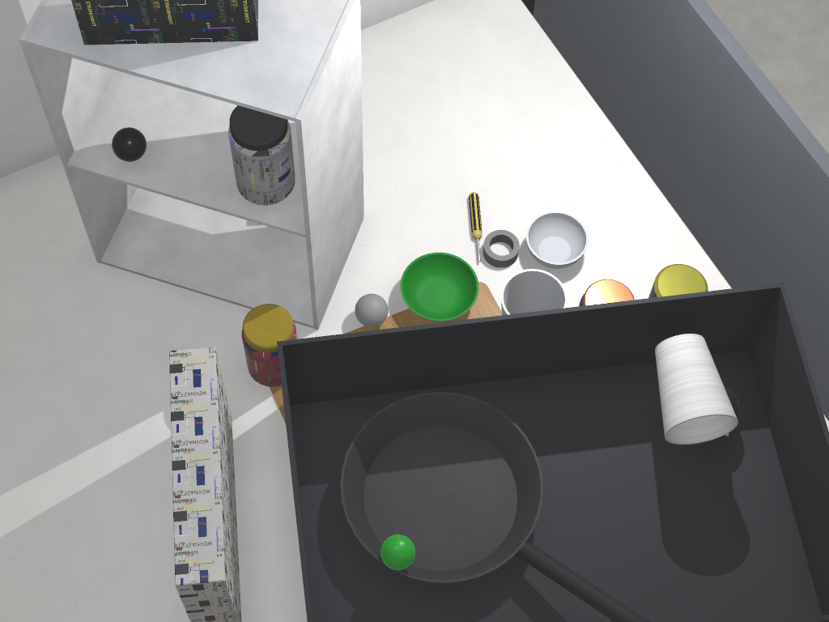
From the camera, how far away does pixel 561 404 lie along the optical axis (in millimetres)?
1778

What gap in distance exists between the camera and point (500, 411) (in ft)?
5.652

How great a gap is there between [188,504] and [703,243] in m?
0.937

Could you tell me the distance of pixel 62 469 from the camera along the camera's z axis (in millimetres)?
1728

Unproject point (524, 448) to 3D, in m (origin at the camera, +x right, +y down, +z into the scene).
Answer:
(0.132, 0.165, 1.709)

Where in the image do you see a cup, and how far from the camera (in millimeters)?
[691,392], 1629 millimeters

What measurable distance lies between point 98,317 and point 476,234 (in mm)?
505

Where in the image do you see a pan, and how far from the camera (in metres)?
(453, 493), 1.715 metres

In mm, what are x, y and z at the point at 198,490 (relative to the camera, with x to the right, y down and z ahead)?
(-228, 190, 1500)

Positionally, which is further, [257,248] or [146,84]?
[257,248]

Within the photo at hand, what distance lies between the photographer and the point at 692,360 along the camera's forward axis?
1652mm

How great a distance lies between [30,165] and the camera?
1933 mm

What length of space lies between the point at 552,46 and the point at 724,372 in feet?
1.825

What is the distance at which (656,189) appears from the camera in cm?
193.8

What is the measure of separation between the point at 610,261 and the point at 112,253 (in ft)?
2.160

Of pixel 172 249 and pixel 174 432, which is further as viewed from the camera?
pixel 172 249

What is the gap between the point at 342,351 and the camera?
1656 millimetres

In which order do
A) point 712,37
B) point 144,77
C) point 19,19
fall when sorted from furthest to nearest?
point 712,37 > point 19,19 > point 144,77

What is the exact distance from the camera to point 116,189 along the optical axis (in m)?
1.837
